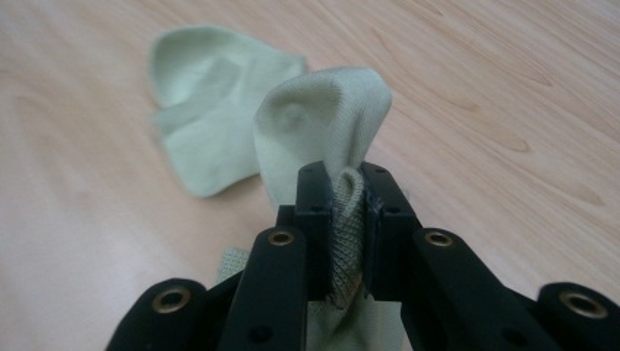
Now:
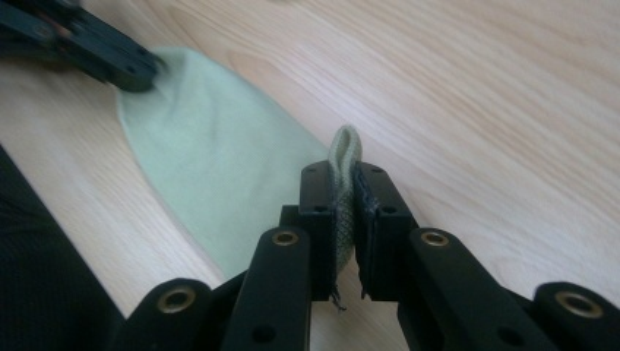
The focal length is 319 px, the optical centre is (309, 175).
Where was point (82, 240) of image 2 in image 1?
out of view
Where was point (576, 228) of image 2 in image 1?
out of view
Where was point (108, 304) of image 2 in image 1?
out of view
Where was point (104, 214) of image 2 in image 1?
out of view
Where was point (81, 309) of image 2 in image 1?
out of view
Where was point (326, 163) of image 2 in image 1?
moved
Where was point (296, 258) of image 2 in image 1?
on the gripper
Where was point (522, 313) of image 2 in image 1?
on the gripper
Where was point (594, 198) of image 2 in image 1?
out of view
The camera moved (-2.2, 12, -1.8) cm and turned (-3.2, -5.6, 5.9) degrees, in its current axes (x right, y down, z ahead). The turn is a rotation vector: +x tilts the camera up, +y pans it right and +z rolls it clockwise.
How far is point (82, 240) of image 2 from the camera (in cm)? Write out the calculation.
Same point in image 1: out of view, so can't triangulate
Depth ~ 15.0 cm
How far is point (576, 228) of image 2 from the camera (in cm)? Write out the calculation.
Same point in image 1: out of view, so can't triangulate
Depth ~ 13.6 cm
